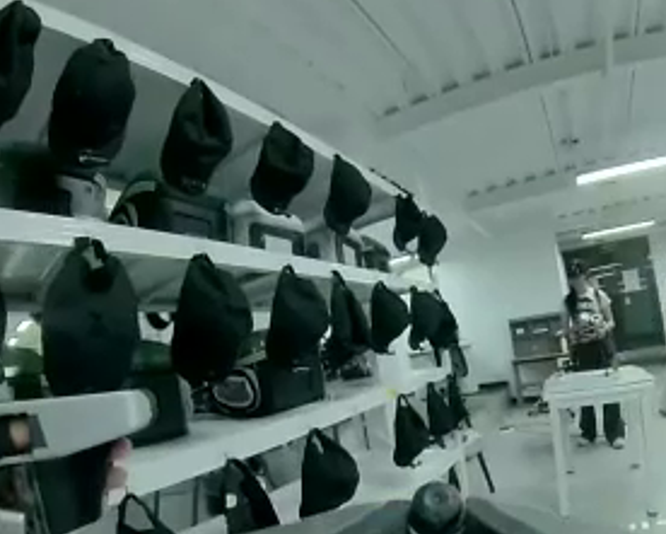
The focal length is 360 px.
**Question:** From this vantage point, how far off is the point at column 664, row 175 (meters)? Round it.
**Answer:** The depth is 3.23m.

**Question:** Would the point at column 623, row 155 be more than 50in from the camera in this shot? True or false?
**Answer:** True

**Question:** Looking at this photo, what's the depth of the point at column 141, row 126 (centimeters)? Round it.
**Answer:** The camera is 96cm from the point at column 141, row 126.

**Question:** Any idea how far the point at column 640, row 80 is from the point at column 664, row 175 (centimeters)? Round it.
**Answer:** Looks like 206cm.

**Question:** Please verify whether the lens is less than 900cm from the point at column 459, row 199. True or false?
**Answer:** True

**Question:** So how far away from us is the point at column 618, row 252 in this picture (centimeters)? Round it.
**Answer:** Depth: 380cm.

